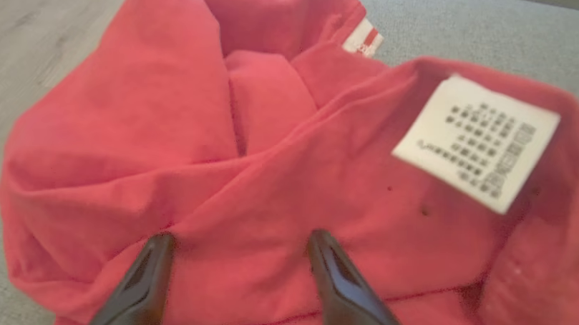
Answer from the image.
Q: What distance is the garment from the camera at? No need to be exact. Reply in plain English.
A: From the viewpoint of this photo, the garment is 9 centimeters away.
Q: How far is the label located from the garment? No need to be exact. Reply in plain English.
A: Measured point to point, the label and the garment are 5 centimeters apart.
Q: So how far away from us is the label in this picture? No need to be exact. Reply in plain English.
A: Relative to the camera, the label sits at a depth of 7 centimeters.
